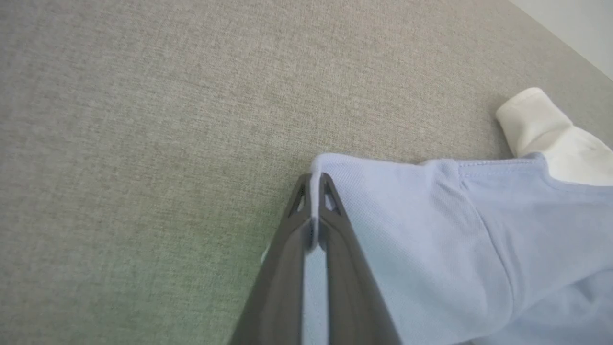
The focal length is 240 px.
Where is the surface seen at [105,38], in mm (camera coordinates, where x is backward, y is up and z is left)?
(-111, 61, 97)

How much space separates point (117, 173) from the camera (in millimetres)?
101

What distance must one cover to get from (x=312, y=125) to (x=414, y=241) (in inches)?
3.39

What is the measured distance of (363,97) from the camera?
145 mm

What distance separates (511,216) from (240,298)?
0.178 metres

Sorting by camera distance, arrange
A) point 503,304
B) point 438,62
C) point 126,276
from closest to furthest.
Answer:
point 126,276
point 503,304
point 438,62

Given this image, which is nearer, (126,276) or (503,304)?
(126,276)

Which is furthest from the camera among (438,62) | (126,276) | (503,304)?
(438,62)

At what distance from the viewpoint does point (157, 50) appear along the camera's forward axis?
11.6cm

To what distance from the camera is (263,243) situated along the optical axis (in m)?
0.112

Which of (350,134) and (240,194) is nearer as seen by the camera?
(240,194)

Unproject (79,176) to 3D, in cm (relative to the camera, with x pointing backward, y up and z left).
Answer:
(-9.7, -0.5, 9.6)

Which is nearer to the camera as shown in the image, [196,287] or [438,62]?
[196,287]

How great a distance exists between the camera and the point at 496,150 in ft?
0.582

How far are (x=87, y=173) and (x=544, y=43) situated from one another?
42.8 centimetres

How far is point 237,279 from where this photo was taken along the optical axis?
4.21 inches

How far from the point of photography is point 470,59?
19.3cm

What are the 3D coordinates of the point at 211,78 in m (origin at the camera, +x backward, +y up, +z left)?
(-0.120, 0.044, 0.048)

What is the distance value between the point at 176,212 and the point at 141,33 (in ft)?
0.299

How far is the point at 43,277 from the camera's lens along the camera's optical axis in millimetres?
88

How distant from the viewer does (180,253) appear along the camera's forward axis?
10.2 cm

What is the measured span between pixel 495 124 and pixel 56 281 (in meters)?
0.279

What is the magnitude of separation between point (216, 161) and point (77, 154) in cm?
5.7
